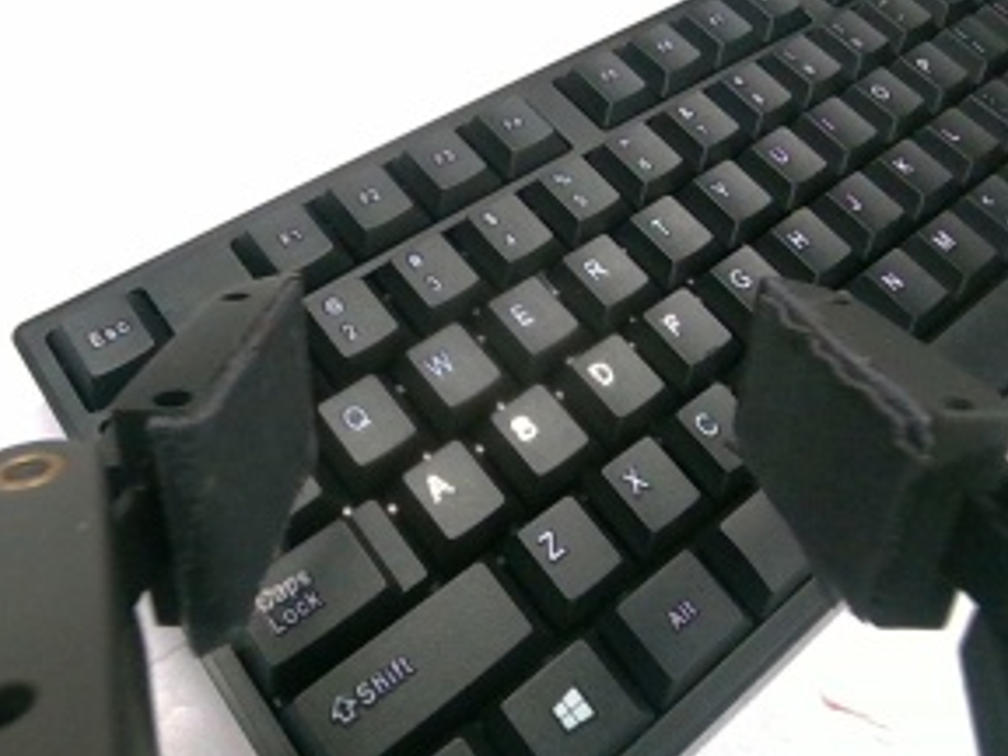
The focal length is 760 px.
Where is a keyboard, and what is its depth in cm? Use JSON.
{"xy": [922, 145], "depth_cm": 17.9}
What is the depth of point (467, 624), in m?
0.119
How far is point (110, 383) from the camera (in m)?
0.134
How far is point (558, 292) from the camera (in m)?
0.153
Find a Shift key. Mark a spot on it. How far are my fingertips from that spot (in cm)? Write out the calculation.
Where the fingertips would meet: pixel (509, 369), depth ≈ 10.8 cm
Shift key: pixel (369, 715), depth ≈ 11.2 cm
Forward = object depth - fingertip depth = 11.2 - 10.8 = 0.4 cm
Right of the fingertips ≈ -2.0 cm
Down from the fingertips ≈ 5.1 cm
Distance = √(forward² + right² + down²) = √(0.4² + (-2.0)² + 5.1²) = 5.5 cm
